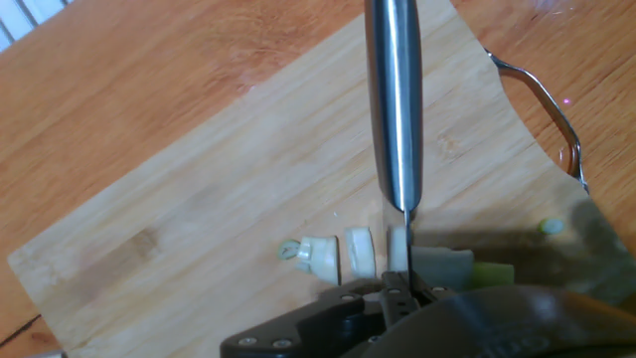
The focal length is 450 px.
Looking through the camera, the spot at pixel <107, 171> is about 0.313 m away.
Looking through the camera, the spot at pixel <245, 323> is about 0.288 m away.
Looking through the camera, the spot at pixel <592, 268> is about 0.284 m away.
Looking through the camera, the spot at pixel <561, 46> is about 0.306 m away.
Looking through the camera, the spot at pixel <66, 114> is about 0.315 m away.
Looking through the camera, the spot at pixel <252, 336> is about 0.113 m away.
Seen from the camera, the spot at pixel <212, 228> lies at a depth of 0.291 m.
